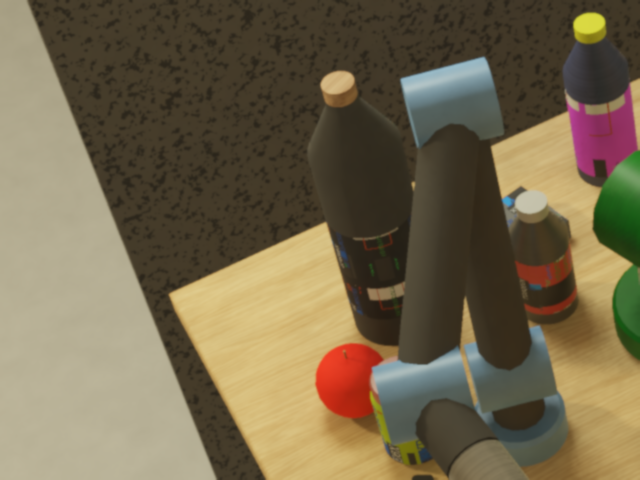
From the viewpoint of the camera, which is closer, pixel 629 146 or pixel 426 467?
pixel 426 467

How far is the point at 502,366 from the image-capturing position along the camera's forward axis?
5.645 feet

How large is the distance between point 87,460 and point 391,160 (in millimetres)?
1440

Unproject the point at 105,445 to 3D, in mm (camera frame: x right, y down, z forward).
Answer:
(-339, 325, 3089)

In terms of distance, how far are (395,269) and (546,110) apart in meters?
0.585

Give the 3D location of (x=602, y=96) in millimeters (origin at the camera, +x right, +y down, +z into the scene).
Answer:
(279, -142, 1926)

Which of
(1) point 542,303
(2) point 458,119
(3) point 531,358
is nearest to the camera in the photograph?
(2) point 458,119

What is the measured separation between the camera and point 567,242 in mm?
1849

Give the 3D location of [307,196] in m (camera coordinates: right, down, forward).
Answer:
(-0.015, -0.051, 2.295)

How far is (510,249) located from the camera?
1.663 metres

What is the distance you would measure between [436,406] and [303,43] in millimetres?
739

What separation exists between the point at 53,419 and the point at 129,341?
0.188 m

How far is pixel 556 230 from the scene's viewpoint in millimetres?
1836

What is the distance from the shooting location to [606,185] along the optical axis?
5.818 ft

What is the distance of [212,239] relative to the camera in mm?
2277

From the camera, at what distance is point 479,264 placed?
65.11 inches

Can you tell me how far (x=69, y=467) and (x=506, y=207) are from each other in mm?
1293

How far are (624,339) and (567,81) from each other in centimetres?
27.0

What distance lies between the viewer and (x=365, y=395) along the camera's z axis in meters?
1.829

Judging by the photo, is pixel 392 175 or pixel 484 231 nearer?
pixel 484 231

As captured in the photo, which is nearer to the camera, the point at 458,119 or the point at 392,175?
the point at 458,119

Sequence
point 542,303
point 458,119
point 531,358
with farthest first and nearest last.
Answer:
point 542,303
point 531,358
point 458,119

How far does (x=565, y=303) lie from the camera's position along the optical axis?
1.889m
